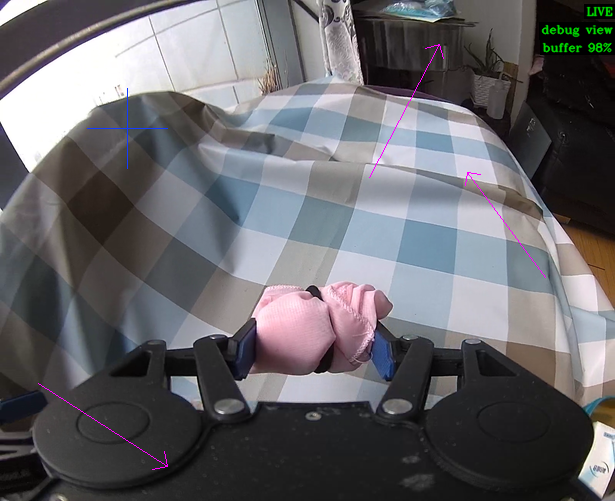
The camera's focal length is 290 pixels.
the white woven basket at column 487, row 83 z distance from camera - 25.7 inches
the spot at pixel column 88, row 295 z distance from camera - 8.2 inches
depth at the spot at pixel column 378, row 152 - 15.7 inches
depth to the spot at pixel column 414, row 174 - 12.4 inches
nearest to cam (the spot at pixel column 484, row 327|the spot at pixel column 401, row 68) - the spot at pixel column 484, row 327
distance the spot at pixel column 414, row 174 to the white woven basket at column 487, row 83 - 27.1 inches
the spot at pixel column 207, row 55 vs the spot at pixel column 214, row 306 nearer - the spot at pixel column 214, row 306
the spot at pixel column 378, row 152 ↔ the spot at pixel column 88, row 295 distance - 16.1 inches
